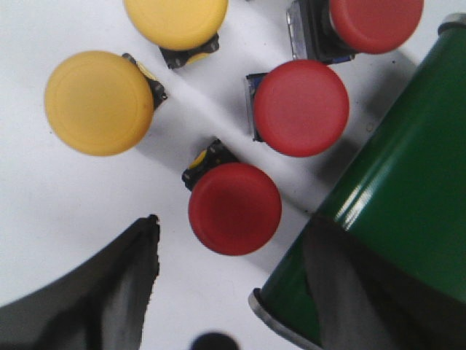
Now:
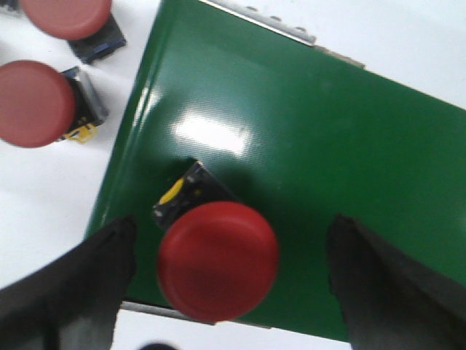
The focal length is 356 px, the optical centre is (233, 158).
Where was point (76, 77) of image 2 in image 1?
hidden
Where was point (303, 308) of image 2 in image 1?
out of view
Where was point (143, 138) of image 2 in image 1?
[392, 173]
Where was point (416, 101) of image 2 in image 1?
out of view
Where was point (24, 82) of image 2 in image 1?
[315, 84]
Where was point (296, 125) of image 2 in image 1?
out of view
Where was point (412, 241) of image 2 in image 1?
out of view
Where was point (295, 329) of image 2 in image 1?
out of view
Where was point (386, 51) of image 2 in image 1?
out of view
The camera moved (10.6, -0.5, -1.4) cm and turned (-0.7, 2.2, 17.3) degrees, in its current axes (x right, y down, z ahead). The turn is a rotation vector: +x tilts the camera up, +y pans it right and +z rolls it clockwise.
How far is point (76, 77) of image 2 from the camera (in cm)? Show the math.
Match in image 1: hidden, so can't triangulate
Depth by eye ≈ 20.1 cm
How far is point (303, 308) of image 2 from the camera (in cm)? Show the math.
Match in image 1: out of view, so can't triangulate
Depth by eye ≈ 20.4 cm
